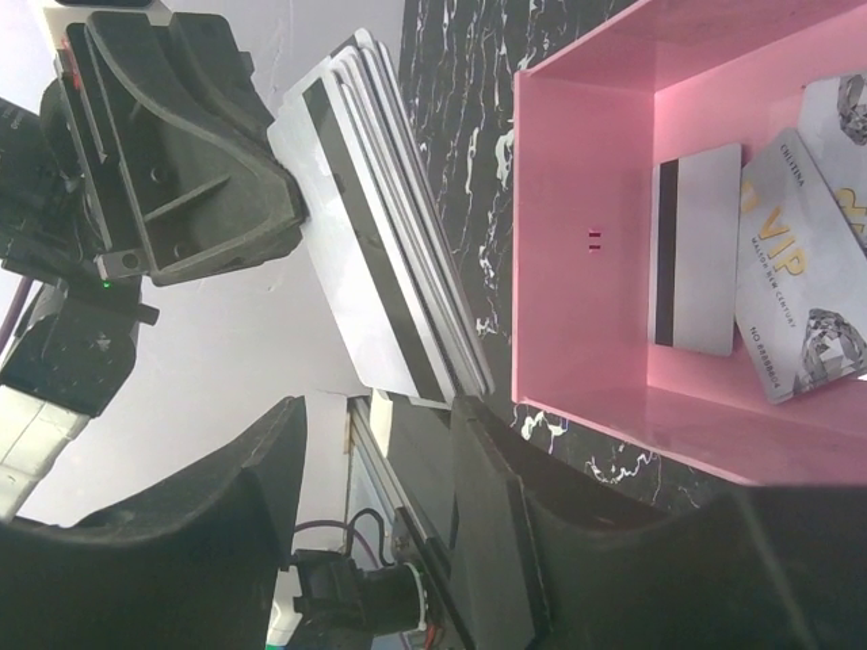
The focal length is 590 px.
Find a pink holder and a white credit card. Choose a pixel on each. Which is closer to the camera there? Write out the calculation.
Pink holder: at (678, 84), depth ~ 26.2 cm
White credit card: at (817, 318), depth ~ 19.9 cm
Depths: 19.9 < 26.2
Closer: white credit card
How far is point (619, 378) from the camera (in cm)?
28.4
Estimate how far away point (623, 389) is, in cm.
28.0
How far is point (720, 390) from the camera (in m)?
0.250
